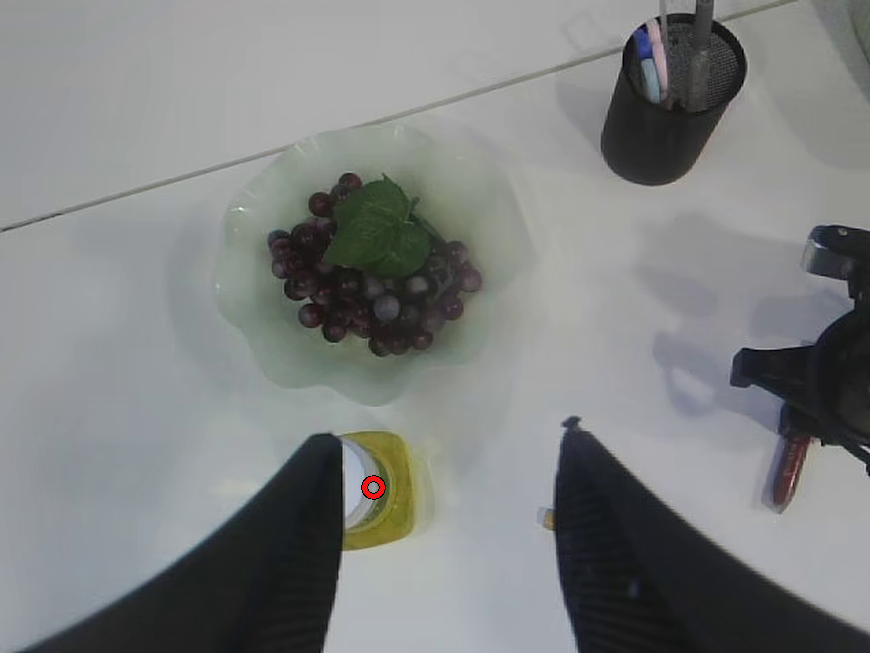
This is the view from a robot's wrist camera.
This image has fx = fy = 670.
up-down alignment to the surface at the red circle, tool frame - down by 4 inches
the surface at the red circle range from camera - 12 inches
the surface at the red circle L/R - left
